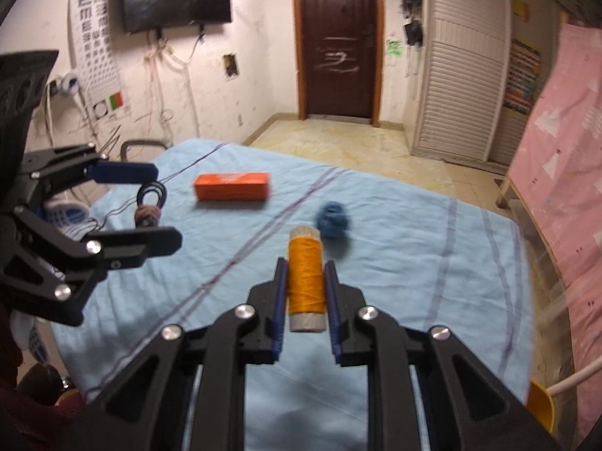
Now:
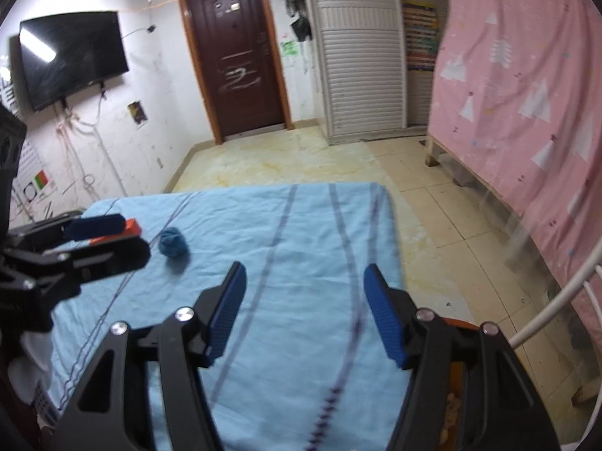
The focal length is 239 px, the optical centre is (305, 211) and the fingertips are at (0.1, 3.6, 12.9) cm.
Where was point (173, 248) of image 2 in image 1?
[341, 229]
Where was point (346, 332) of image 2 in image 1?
[500, 352]
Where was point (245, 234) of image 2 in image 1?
[416, 236]
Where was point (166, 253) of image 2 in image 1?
[328, 230]
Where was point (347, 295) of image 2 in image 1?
[504, 320]
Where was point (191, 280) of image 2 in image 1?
[357, 271]
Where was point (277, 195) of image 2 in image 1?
[440, 203]
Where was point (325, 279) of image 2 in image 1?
[489, 301]
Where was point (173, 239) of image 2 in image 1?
[343, 218]
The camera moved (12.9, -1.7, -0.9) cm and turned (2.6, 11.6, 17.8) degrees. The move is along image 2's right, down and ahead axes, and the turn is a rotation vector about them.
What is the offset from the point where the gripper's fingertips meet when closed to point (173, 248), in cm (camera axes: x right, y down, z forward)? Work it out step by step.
In image 1: (341, 229)
Lens distortion: too large to triangulate
Depth ≈ 21.5 cm
Right of the camera ≈ -13.4 cm
Down from the camera ≈ 3.8 cm
Offset = (right, down, depth) - fingertips = (-13.4, 3.8, 21.5) - (0.1, 3.6, 12.9) = (-13.5, 0.2, 8.6) cm
If I closed now, would that point be between the fingertips? no
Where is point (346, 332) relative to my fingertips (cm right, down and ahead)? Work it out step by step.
In image 1: (500, 352)
Lens distortion: too large to triangulate
Depth ≈ 15.1 cm
Right of the camera ≈ 2.9 cm
Down from the camera ≈ 8.5 cm
Offset = (right, down, depth) - fingertips = (2.9, 8.5, 15.1) - (0.1, 3.6, 12.9) = (2.8, 4.9, 2.2) cm
If I closed now, would that point be between the fingertips? no
